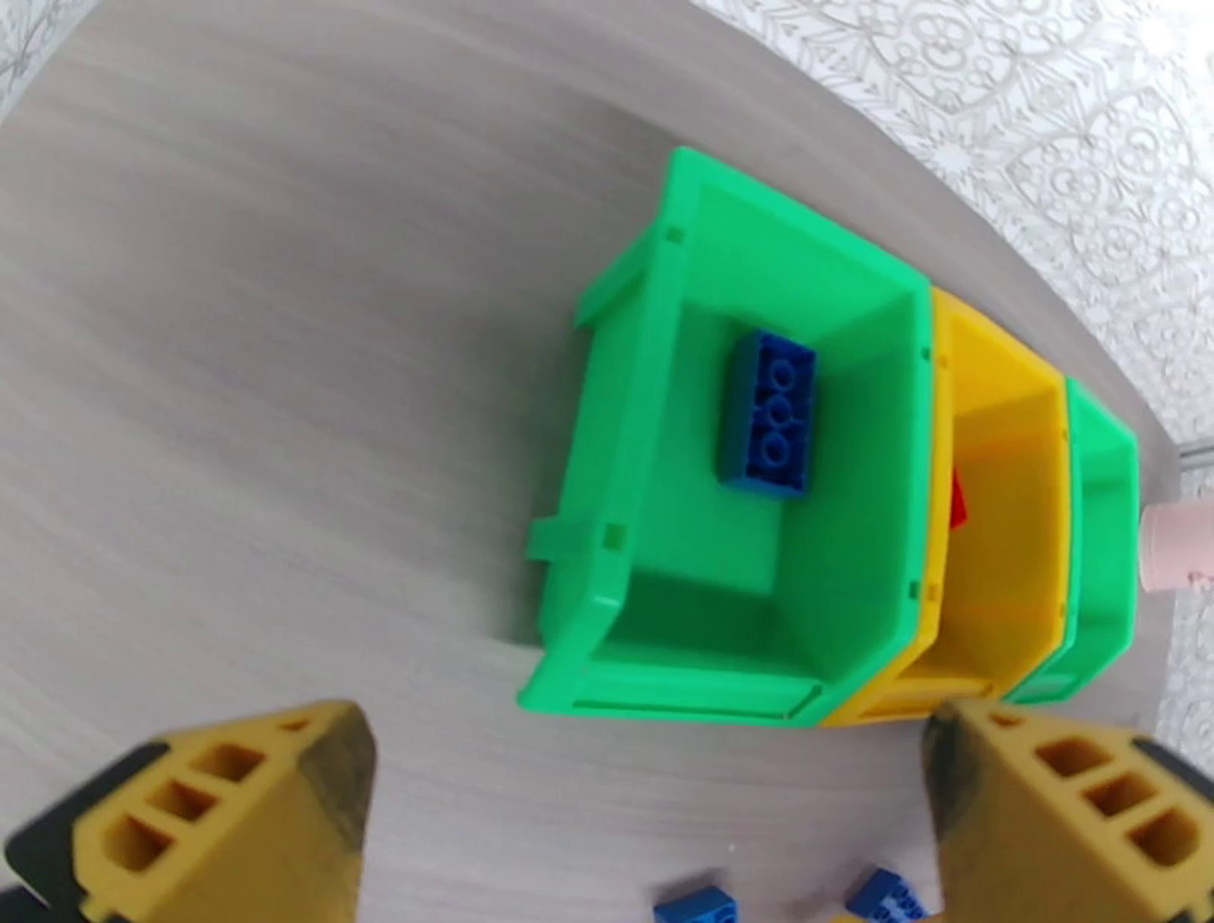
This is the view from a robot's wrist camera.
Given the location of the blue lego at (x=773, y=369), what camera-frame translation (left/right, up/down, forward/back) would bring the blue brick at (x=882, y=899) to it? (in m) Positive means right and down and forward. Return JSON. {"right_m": -0.076, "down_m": -0.275, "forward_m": 0.007}
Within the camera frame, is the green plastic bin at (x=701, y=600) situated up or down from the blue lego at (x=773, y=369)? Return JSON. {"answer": "down"}
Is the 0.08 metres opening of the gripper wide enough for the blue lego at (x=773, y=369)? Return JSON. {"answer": true}
